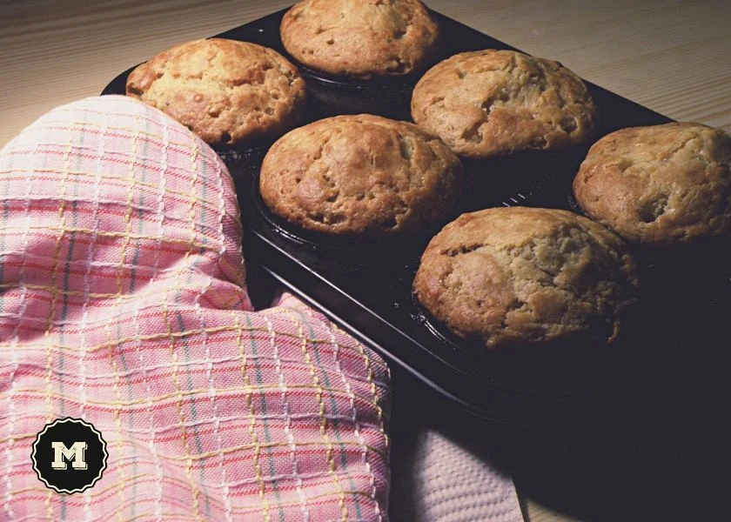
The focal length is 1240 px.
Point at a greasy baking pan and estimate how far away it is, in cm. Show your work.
Pixel: (394, 263)
Edges: (103, 93), (707, 350)
Span in pixels = sqrt((707 - 103)^2 + (350 - 93)^2) = 656 px
Actual span: about 24.1 cm
Distance from the camera = focal length * actual span / span in pixels = 1240 * 24.1 / 656 = 45.6 cm
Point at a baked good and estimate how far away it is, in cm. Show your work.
Pixel: (526, 277)
Edges: (417, 275), (636, 278)
Span in pixels = sqrt((636 - 417)^2 + (278 - 275)^2) = 219 px
Actual span: about 7.8 cm
Distance from the camera = focal length * actual span / span in pixels = 1240 * 7.8 / 219 = 44.2 cm
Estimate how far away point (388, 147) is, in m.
0.481
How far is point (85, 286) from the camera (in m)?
0.425
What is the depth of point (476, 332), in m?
0.432
